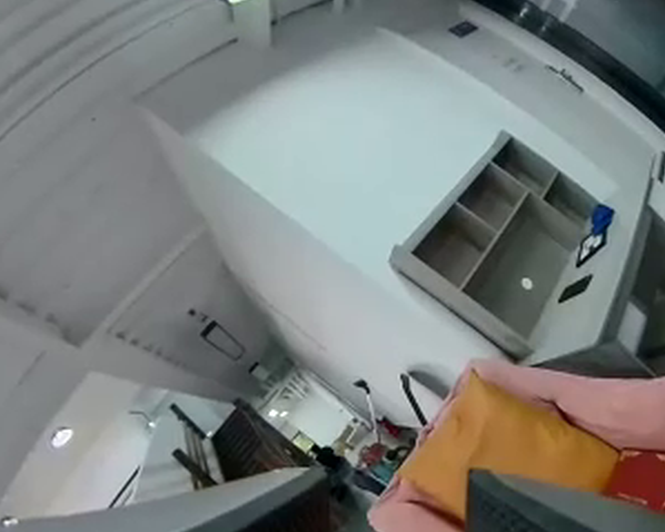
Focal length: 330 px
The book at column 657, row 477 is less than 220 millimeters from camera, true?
nope
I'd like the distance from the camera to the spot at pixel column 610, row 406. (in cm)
56 centimeters
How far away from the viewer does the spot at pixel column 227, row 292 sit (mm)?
3725 millimeters
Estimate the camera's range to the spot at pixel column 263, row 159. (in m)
1.44 meters
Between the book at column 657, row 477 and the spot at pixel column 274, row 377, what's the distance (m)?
5.83 meters
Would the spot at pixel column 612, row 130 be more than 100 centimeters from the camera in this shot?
yep
